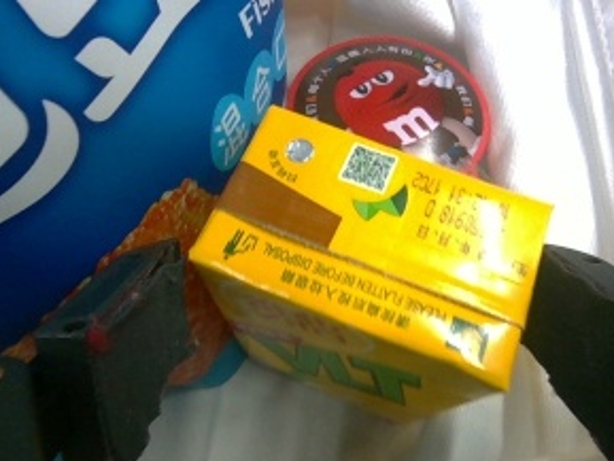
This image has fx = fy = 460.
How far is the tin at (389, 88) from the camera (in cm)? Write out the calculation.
Actual span: about 6.1 cm
Edges: (310, 61), (489, 124)
Span in the image = sqrt((489 - 310)^2 + (124 - 61)^2) = 190 px
Depth = focal length * actual span / span in the image = 460 * 6.1 / 190 = 14.8 cm
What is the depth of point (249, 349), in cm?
15.6
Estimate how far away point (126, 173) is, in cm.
8.3
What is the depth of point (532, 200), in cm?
9.5
